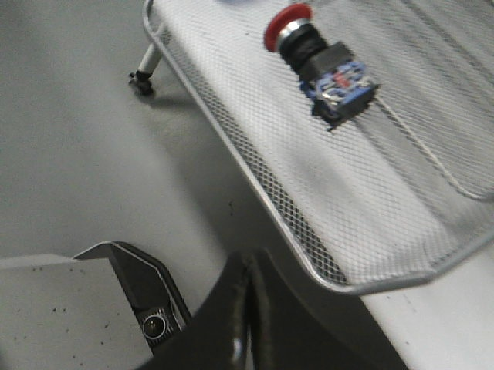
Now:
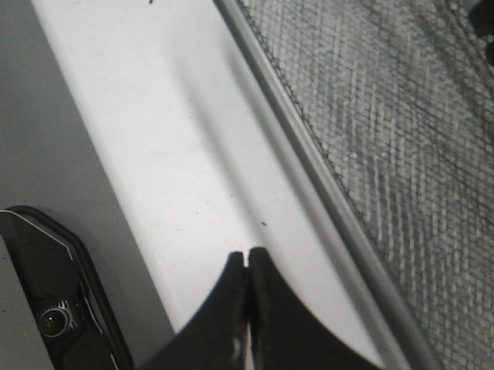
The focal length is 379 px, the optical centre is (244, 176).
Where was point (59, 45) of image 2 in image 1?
[204, 61]
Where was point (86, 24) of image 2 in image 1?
[217, 48]
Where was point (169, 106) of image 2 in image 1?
[269, 82]
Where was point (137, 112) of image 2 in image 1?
[252, 88]
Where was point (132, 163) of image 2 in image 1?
[254, 113]
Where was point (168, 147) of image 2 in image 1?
[272, 103]
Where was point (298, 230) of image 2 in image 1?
[355, 136]
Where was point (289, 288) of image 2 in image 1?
on the gripper
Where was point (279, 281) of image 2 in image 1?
on the gripper
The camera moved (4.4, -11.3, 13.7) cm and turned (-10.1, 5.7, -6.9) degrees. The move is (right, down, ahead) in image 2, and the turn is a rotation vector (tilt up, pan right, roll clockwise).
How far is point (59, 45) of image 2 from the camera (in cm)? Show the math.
Same point in image 1: (204, 61)
Lens distortion: small
Without the rotation = (204, 61) rotated by (10.1, -5.7, 6.9) degrees = (181, -26)
Disparity in x = 181 - 59 = 122 px
Pixels from centre = 181 - 244 = -63 px
Depth = (focal length × move right - pixels from centre × move ahead) / disparity = (379 × 4.4 - (-63) × 13.7) / 122 = (1667.6 - (-863.1)) / 122 = 2530.7 / 122 = 20.7 cm
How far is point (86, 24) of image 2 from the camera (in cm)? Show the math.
Same point in image 1: (217, 48)
Lens distortion: small
Without the rotation = (217, 48) rotated by (10.1, -5.7, 6.9) degrees = (196, -39)
Disparity in x = 196 - 86 = 110 px
Pixels from centre = 196 - 244 = -48 px
Depth = (focal length × move right - pixels from centre × move ahead) / disparity = (379 × 4.4 - (-48) × 13.7) / 110 = (1667.6 - (-657.6)) / 110 = 2325.2 / 110 = 21.1 cm
